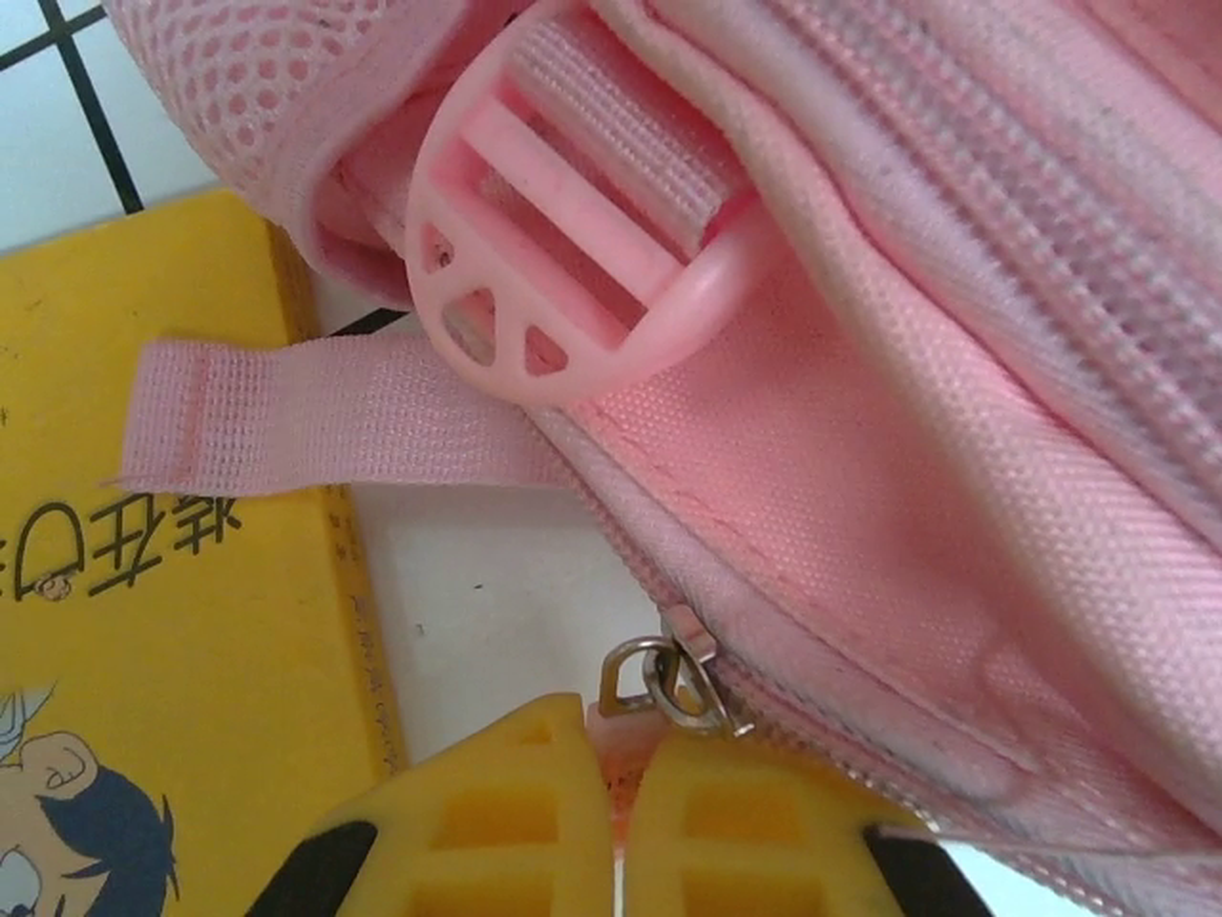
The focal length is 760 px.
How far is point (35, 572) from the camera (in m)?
0.124
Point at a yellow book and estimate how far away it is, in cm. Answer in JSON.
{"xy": [197, 698], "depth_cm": 11.7}
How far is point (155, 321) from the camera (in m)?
0.131
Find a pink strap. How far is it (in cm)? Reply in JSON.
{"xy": [226, 421], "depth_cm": 12.4}
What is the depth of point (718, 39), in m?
0.054
